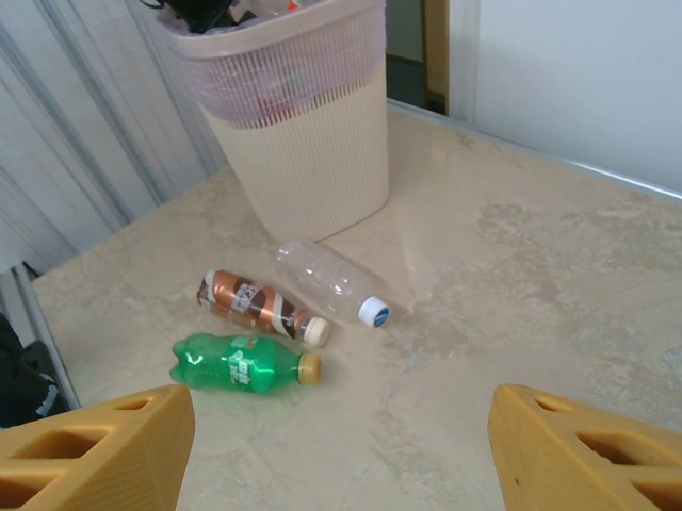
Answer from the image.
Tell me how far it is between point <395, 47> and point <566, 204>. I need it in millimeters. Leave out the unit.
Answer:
2529
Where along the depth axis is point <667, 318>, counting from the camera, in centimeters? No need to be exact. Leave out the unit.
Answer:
43
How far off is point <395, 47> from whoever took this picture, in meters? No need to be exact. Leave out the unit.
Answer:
2.75
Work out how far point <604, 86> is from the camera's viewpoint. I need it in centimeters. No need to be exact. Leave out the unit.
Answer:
62
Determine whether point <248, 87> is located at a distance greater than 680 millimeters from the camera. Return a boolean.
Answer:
False
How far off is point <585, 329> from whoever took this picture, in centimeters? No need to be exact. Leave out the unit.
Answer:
44
